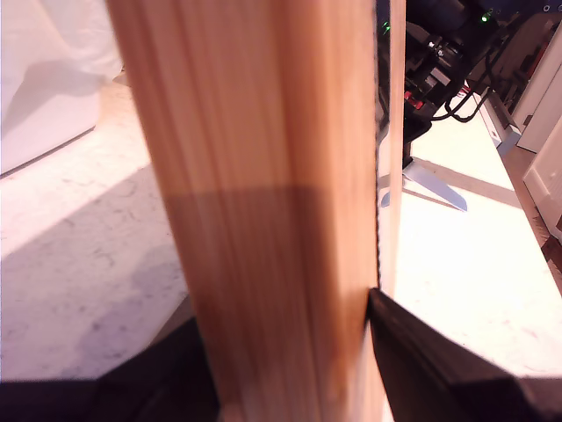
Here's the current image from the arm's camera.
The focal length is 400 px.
<question>At what distance from the camera does the point located at (435,186) appear? I need it in centimetres. Just the number.</question>
<answer>44.7</answer>
<question>what's the real distance the point located at (435,186) to the surface at (306,367)
I need it in centimetres. Just the number.</question>
<answer>39.9</answer>
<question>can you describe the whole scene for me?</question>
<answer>a piece of wood with visible grain fills the middle of the view, with dark gripper fingers at the bottom edge. behind it are pale, brightly lit surfaces, the left one with a marbled look and something white on it. at the top right there's dark machinery with cables and small green lights, and a bit of brown floor beyond.</answer>
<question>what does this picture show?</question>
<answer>a close-up of a piece of light brown wood in front of a gripper's dark fingers, with pale surfaces and some dark robotic-looking equipment behind it.</answer>
<question>I want to know how far the surface at (435,355) is from the camera. I need it in centimetres. Just the number.</question>
<answer>8.7</answer>
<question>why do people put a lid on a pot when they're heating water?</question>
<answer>it keeps the heat in so the water boils faster.</answer>
<question>Judging from the image, how far is the surface at (435,355) from the surface at (415,400)? I need it in centimetres. Just the number.</question>
<answer>1.3</answer>
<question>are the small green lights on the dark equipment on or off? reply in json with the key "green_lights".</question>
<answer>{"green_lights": "on"}</answer>
